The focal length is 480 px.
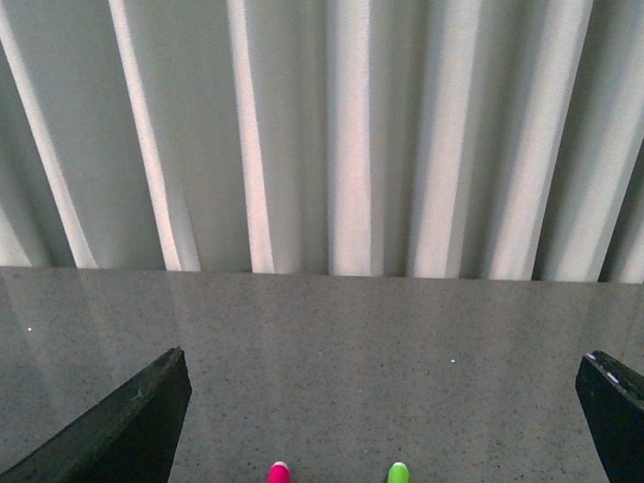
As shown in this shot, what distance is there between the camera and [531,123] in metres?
0.54

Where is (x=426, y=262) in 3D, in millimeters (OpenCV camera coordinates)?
(145, 29, 653)

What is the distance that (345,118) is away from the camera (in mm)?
562

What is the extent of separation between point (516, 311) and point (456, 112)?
257mm

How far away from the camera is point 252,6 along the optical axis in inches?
19.79

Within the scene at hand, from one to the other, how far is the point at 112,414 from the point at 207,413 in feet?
1.31

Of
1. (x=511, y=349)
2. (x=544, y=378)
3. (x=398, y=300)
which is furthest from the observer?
(x=398, y=300)

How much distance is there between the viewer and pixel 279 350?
52.7cm

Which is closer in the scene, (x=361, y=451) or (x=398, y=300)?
(x=361, y=451)

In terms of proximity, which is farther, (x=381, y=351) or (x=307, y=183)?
(x=307, y=183)

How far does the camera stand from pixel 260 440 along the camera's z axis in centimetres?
41.5

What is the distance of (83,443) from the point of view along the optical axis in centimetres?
7.1

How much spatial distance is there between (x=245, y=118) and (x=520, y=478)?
460 millimetres

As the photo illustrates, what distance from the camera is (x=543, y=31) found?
0.50 metres

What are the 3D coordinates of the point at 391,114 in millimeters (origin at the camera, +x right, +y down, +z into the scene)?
(84, -154, 579)

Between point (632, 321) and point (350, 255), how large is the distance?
36.3 centimetres

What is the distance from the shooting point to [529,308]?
59.0 centimetres

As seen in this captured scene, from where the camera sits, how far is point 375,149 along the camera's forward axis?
0.58 m

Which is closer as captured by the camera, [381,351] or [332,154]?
[381,351]

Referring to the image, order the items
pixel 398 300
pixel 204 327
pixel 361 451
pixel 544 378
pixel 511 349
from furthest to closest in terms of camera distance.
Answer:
pixel 398 300 → pixel 204 327 → pixel 511 349 → pixel 544 378 → pixel 361 451

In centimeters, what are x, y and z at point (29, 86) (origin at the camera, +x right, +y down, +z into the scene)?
(-33.4, -17.7, 55.2)

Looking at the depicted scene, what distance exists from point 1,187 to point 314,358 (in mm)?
497

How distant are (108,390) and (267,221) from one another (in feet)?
0.91
